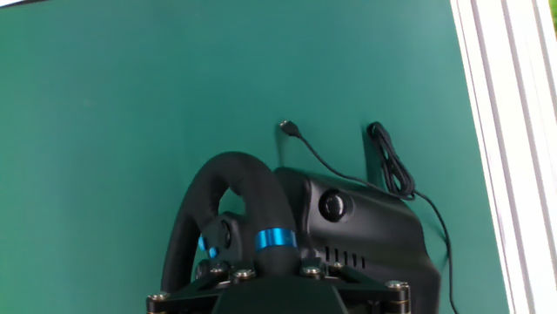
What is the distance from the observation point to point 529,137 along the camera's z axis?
52.0cm

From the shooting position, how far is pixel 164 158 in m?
0.529

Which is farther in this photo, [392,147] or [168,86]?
[168,86]

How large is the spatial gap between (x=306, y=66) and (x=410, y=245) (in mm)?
265

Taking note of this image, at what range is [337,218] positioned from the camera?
0.383m

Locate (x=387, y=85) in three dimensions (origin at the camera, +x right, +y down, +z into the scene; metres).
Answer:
(0.141, -0.102, 0.526)

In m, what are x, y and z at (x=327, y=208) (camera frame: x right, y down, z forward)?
(0.045, 0.045, 0.382)

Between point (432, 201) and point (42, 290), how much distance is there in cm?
52.9

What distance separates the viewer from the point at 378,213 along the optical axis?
416mm

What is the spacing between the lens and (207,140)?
52.9 cm

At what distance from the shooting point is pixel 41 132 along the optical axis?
537 millimetres

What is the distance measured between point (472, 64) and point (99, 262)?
0.561 metres

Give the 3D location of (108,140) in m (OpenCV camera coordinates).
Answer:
(-0.235, -0.029, 0.533)

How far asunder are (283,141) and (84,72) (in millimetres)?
289

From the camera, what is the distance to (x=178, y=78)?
0.537m

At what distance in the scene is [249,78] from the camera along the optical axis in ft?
1.749

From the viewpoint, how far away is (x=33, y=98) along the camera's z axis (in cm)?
54.1

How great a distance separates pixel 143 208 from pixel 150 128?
0.354 ft

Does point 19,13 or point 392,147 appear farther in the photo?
point 19,13

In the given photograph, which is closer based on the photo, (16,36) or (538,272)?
(538,272)

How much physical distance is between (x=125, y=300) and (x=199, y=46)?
1.154 feet
